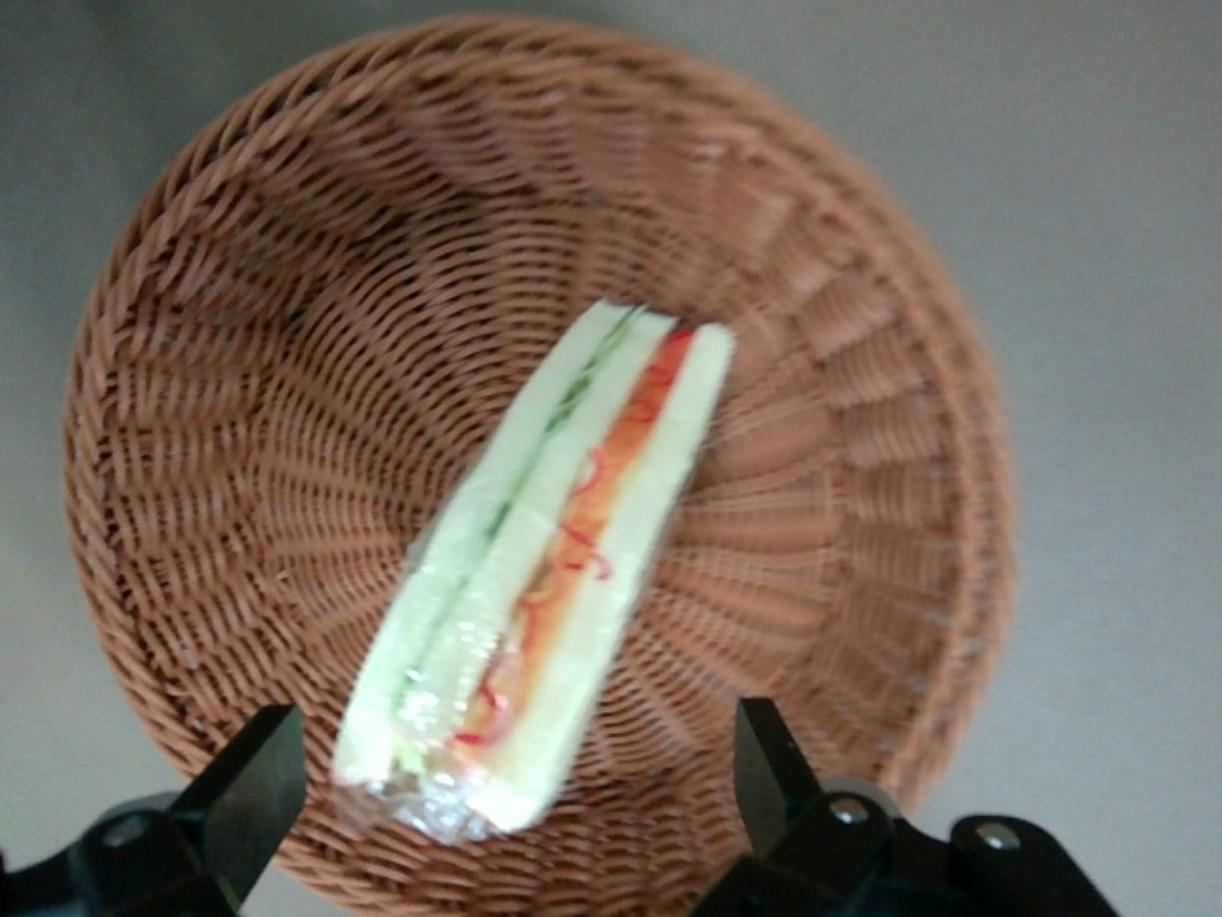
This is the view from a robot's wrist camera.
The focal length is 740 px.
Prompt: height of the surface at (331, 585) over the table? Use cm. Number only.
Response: 1.6

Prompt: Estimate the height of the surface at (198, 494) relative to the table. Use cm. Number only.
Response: 3.1

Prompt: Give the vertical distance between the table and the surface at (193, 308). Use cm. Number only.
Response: 4.5

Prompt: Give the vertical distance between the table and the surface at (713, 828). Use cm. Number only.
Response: 3.3

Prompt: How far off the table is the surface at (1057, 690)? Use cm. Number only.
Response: 0.0

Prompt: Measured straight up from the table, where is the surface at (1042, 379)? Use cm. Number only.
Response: 0.0

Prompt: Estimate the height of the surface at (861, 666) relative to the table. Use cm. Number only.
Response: 3.2

